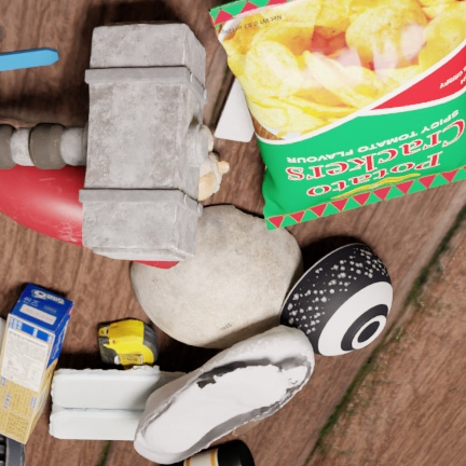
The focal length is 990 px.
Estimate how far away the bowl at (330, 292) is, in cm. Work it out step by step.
Edges: (381, 259), (310, 343)
Real span ≈ 10.9 cm
Apparent span = √((381 - 310)² + (343 - 259)²) = 110 px
Depth = focal length × real span / apparent span = 990 × 10.9 / 110 = 98.1 cm
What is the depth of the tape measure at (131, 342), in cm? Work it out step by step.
Edges: (97, 342), (157, 342)
Real span ≈ 6.6 cm
Apparent span = 157 - 97 = 60 px
Depth = focal length × real span / apparent span = 990 × 6.6 / 60 = 108.9 cm
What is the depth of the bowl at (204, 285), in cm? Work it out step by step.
Edges: (160, 330), (286, 229)
Real span ≈ 16.2 cm
Apparent span = √((286 - 160)² + (330 - 229)²) = 161 px
Depth = focal length × real span / apparent span = 990 × 16.2 / 161 = 99.6 cm
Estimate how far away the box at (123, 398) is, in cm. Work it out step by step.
Edges: (55, 372), (182, 375)
Real span ≈ 14.9 cm
Apparent span = √((182 - 55)² + (375 - 372)²) = 127 px
Depth = focal length × real span / apparent span = 990 × 14.9 / 127 = 116.1 cm
